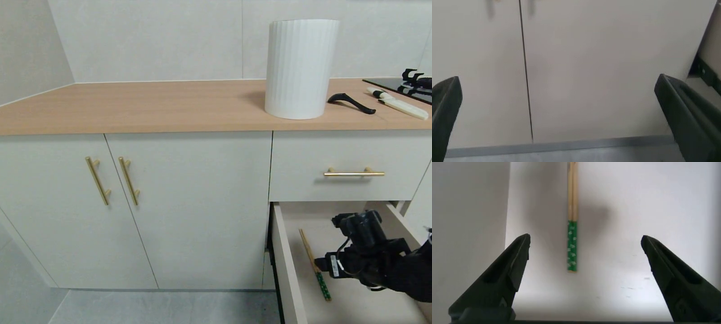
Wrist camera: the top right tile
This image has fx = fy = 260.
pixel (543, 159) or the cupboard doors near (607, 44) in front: the cupboard doors near (607, 44)
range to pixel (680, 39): 65 cm
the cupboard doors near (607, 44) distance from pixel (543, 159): 47 cm
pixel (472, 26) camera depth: 54 cm
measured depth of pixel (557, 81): 66 cm
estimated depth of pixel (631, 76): 70 cm
